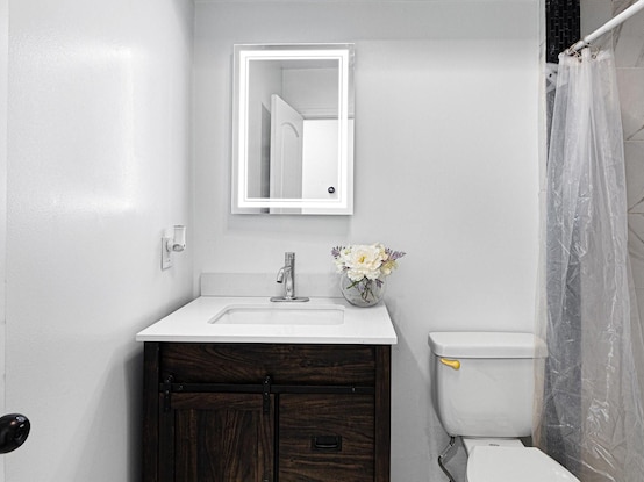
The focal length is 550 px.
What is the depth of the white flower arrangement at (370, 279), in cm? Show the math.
Endpoints: (331, 254), (405, 254)
Physical size ≈ 27.9 cm
Size in pixels = 405 − 331 = 74 px
Distance = focal length × physical size ÷ size in pixels = 550 × 27.9 ÷ 74 = 207.4 cm
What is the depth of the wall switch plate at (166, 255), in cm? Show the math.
Endpoints: (166, 237), (166, 270)
Physical size ≈ 11.3 cm
Size in pixels = 270 − 237 = 33 px
Distance = focal length × physical size ÷ size in pixels = 550 × 11.3 ÷ 33 = 188.3 cm
